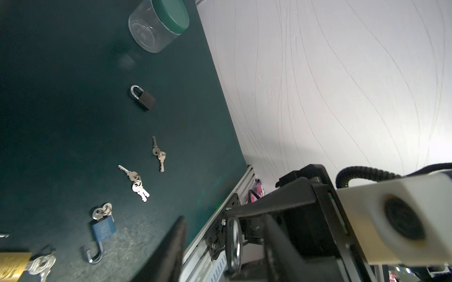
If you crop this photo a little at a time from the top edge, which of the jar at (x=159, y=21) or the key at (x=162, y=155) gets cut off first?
The jar
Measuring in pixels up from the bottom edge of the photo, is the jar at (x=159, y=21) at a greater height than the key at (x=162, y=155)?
Yes
